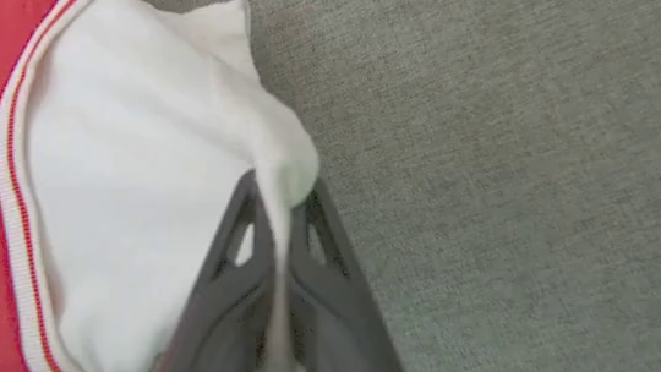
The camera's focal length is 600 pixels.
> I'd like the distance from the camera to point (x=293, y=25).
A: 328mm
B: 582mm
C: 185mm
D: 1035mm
C
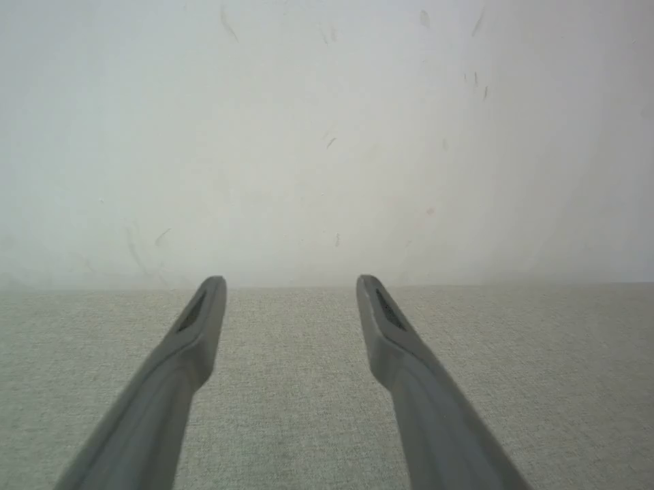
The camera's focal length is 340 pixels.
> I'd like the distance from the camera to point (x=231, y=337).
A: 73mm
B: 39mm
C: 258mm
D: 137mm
C
